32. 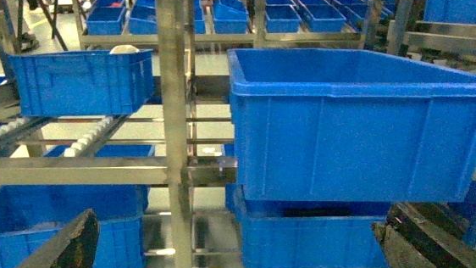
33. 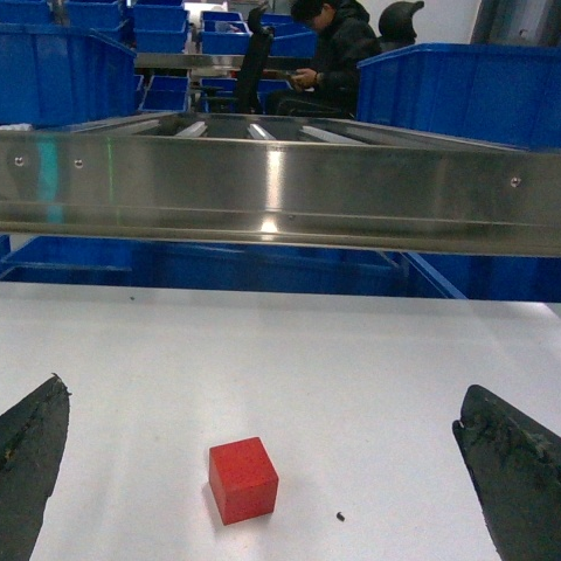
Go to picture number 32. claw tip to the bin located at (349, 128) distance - 374 millimetres
